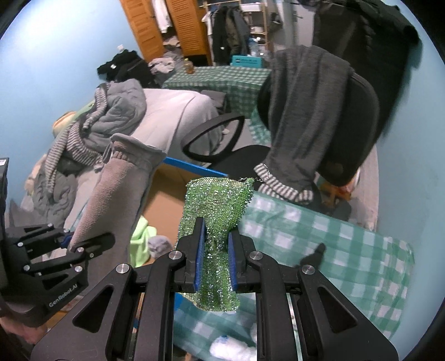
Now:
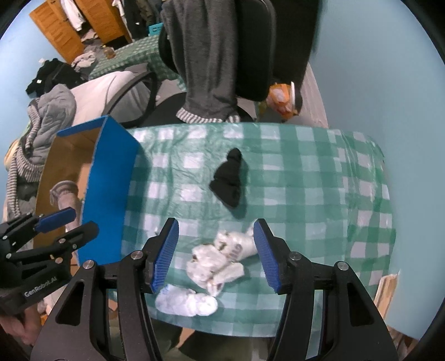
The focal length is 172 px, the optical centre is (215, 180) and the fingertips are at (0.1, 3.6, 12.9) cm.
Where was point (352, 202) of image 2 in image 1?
[380, 298]
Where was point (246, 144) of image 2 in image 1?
[326, 238]
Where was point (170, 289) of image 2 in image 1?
[229, 340]
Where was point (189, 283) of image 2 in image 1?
[243, 337]
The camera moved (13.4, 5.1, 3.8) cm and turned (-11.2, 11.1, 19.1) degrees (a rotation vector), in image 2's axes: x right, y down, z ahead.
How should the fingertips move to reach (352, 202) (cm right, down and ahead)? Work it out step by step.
In image 1: (380, 298)
Lens distortion: too large to triangulate
Depth by eye ≈ 23.1 cm
Right of the camera ≈ 24.3 cm
Down from the camera ≈ 3.9 cm
Offset = (right, down, depth) - fingertips = (24.3, 3.9, 23.1) - (0.1, 3.6, 12.9) = (24.2, 0.3, 10.2) cm
Between the fingers? no
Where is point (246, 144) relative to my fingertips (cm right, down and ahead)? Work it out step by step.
In image 1: (326, 238)
Lens distortion: too large to triangulate
Depth by eye ≈ 29.8 cm
Right of the camera = (x - centre x) · depth / focal length = (246 - 215) · 29.8 / 172 = 5.4 cm
Down from the camera = (y - centre y) · depth / focal length = (144 - 180) · 29.8 / 172 = -6.2 cm
Offset = (right, down, depth) - fingertips = (5.4, -6.2, 29.8) - (0.1, 3.6, 12.9) = (5.3, -9.8, 16.9) cm
Between the fingers? no
